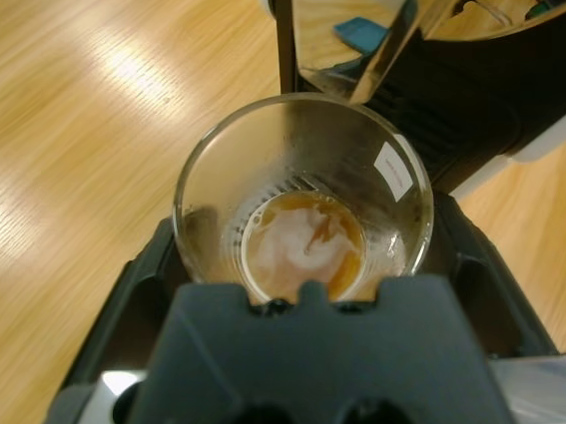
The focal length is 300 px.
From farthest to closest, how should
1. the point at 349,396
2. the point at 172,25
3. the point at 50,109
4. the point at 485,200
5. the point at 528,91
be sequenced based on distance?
the point at 172,25 → the point at 50,109 → the point at 485,200 → the point at 528,91 → the point at 349,396

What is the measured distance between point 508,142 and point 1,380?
0.260m

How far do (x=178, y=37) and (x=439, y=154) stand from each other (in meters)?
0.242

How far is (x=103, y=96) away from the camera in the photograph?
23.2 centimetres

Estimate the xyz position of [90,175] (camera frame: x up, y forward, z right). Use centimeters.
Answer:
(2.5, 20.9, -12.9)

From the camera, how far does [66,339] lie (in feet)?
0.563

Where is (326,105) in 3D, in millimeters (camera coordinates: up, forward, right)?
(33, 93, 14)

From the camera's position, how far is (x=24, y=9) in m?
0.268

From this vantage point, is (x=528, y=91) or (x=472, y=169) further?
(x=472, y=169)

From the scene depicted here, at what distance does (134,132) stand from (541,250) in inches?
11.51

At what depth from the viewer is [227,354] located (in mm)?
48

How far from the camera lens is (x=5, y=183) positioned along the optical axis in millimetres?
207

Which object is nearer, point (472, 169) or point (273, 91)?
point (472, 169)

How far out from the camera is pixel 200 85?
0.236 metres

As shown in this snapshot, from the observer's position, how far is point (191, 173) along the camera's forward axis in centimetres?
9.1

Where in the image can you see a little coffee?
(306, 247)

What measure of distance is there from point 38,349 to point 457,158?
0.229 m

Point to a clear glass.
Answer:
(302, 153)

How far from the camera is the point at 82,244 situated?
191mm
